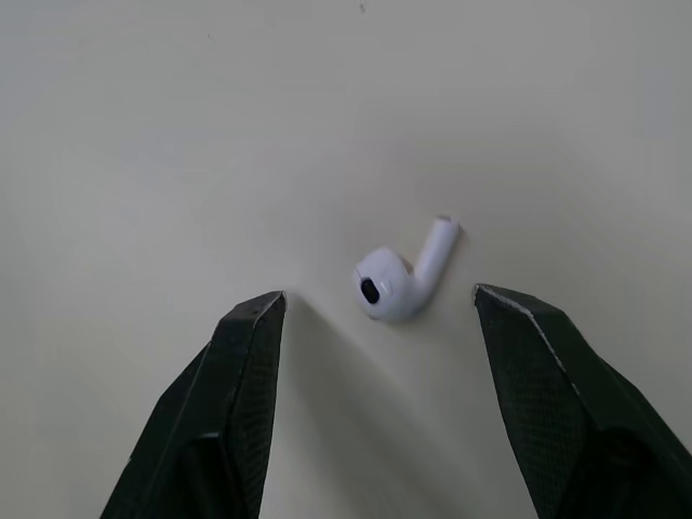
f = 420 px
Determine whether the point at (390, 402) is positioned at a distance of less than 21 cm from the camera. Yes
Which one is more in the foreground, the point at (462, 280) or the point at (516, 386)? The point at (516, 386)
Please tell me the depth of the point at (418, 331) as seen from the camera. 10.3 cm
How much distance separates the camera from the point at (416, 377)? 10.1 cm
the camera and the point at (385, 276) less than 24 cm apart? Yes
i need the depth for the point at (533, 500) 7.2 cm
